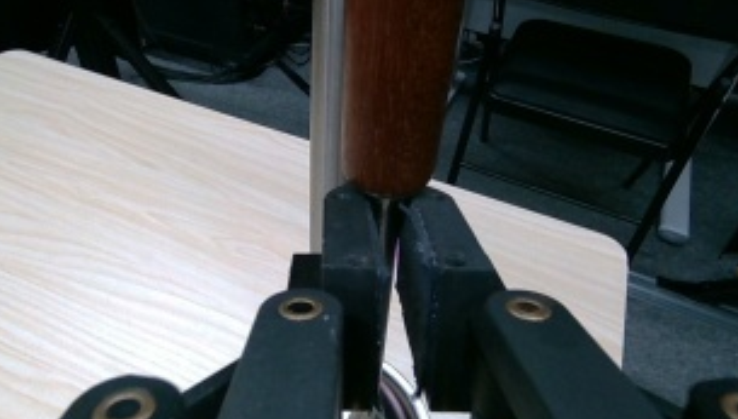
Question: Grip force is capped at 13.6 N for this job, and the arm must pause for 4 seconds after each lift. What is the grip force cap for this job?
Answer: The grip force is capped at 13.6 N.

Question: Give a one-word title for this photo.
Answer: Grasping

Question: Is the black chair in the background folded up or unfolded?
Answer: Unfolded

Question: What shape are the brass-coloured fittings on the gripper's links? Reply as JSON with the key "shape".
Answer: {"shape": "round"}

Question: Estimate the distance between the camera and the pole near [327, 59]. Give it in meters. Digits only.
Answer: 0.165

